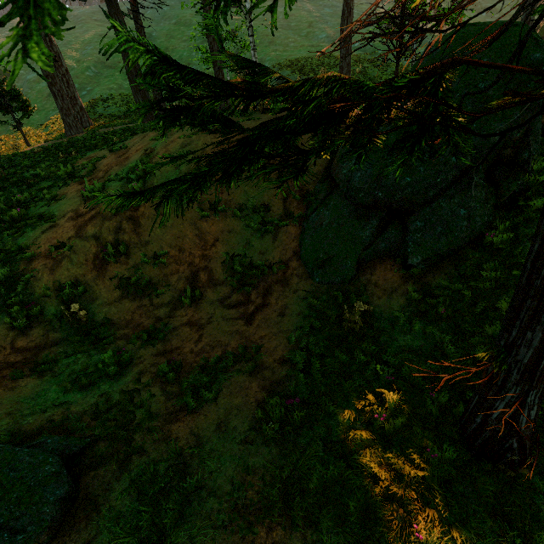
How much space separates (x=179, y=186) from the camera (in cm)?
238

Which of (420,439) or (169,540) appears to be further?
(420,439)

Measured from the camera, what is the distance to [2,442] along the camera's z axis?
380cm

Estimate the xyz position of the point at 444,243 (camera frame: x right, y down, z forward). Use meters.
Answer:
(3.50, -0.58, 5.53)

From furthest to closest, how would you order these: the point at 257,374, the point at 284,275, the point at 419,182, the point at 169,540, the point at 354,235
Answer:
1. the point at 284,275
2. the point at 354,235
3. the point at 419,182
4. the point at 257,374
5. the point at 169,540

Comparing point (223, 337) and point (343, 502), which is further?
point (223, 337)

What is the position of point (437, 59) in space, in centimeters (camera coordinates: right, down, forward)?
(376, -482, 618)

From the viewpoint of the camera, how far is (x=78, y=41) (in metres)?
42.5

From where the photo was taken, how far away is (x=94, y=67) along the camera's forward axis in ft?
117

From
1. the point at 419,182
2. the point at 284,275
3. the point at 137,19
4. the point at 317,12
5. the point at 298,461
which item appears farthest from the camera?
the point at 317,12

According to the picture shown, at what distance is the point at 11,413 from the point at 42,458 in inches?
72.3

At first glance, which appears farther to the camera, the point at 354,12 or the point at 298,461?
the point at 354,12

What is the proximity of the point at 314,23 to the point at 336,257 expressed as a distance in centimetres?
5126

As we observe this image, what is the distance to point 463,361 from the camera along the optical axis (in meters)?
4.23

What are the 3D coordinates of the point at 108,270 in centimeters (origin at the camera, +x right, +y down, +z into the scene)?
(-442, -3, 734)

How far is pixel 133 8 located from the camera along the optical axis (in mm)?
16578

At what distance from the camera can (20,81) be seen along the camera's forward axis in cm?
3638

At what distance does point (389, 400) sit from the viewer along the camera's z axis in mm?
3863

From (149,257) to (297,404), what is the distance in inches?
221

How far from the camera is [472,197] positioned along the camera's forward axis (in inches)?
211

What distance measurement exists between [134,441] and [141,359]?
185 centimetres

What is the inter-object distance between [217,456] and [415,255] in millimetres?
5099

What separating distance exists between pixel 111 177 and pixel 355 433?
31.2 ft
